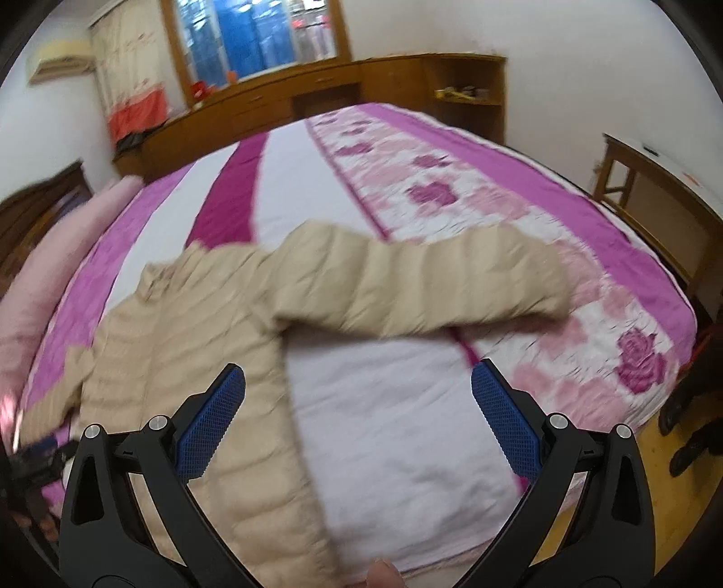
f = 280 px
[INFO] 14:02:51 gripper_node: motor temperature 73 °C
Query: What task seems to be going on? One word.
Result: Folding
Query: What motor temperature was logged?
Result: The logged motor temperature was 73 °C.
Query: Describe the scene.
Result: A beige quilted jacket is spread out on a large bed with purple, white and floral bedding, one sleeve stretched to the right. Two black gripper fingers with blue pads reach in from the bottom of the view. Behind the bed are a window, a curtain and a long wooden cabinet, with a small wooden table on the right.
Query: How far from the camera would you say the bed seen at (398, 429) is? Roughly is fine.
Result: 0.2 m.
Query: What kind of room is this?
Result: It looks like a bedroom with a large bed in the middle.
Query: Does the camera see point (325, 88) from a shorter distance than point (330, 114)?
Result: Nope.
